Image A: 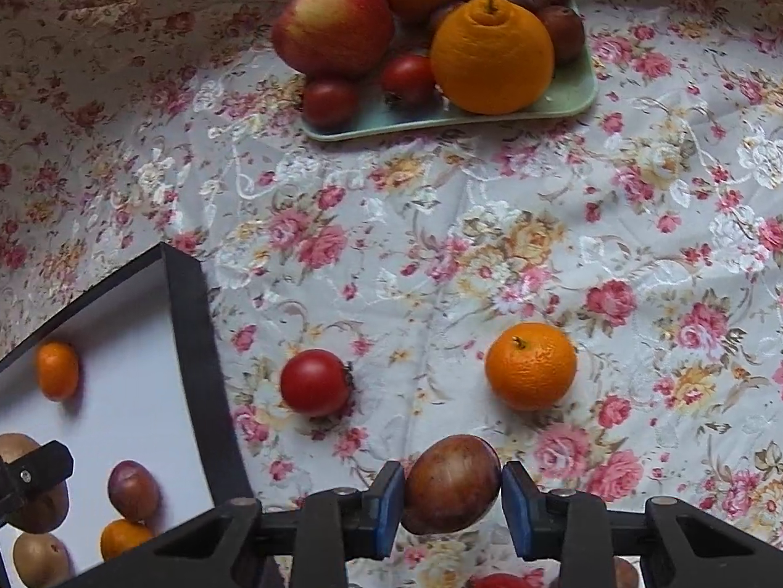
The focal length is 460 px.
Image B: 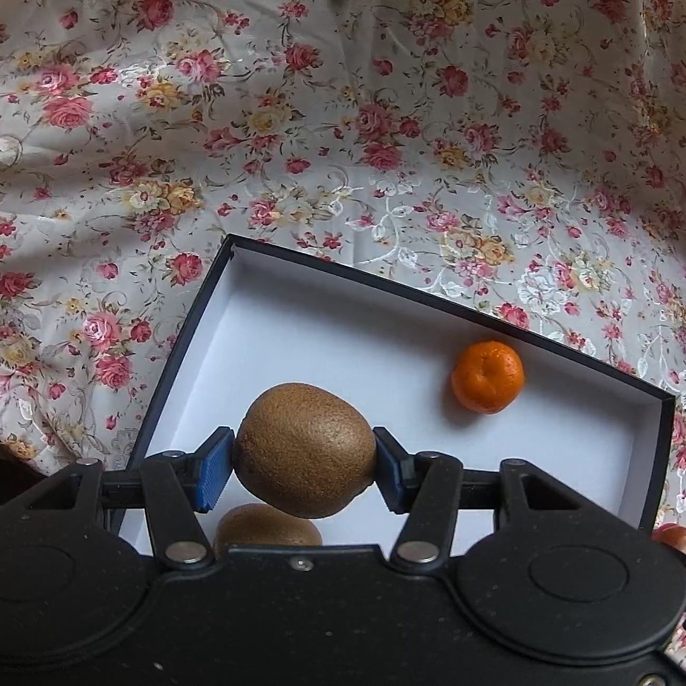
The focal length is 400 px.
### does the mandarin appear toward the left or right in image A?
right

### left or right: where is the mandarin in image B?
right

